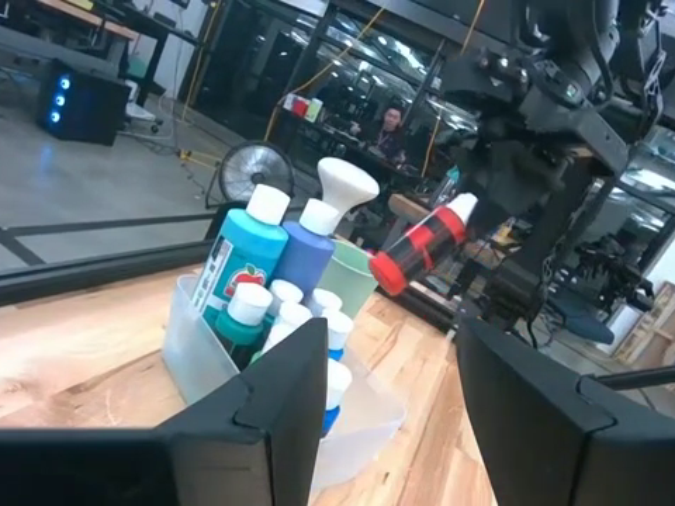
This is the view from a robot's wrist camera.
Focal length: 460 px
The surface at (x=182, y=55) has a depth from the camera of 179.2 inches.
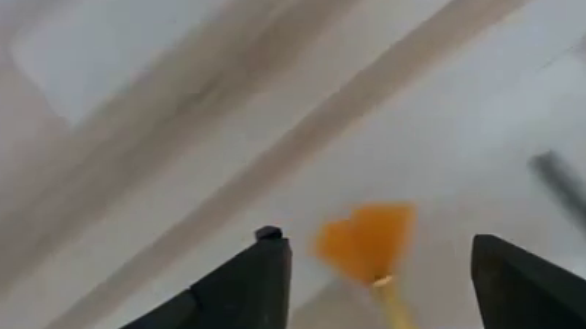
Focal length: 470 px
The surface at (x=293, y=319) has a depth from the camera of 5.7 inches.
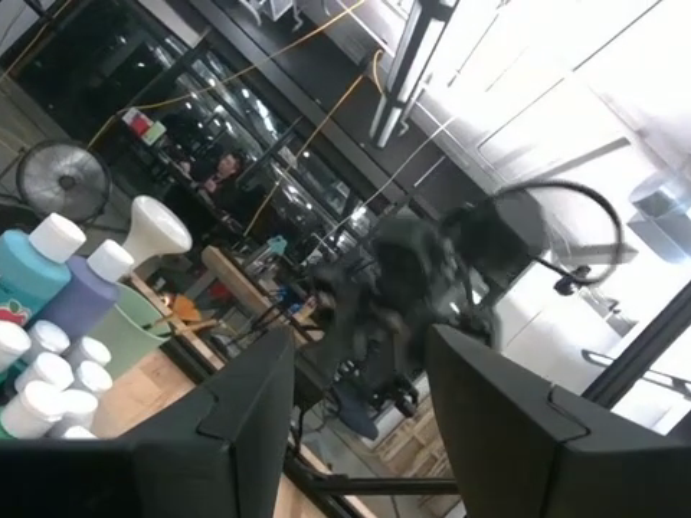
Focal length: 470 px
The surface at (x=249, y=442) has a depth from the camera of 2.4 inches.
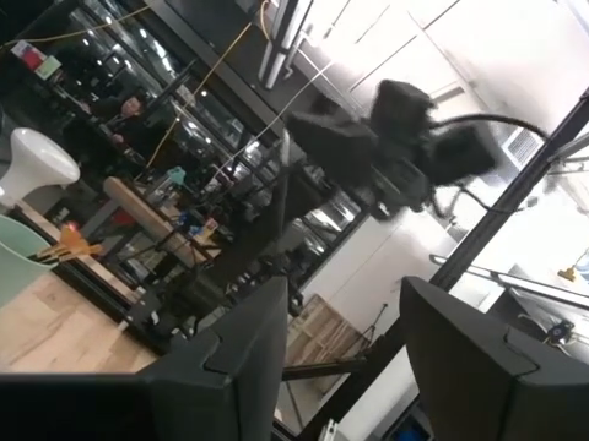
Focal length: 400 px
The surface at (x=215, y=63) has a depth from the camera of 174.0 inches.
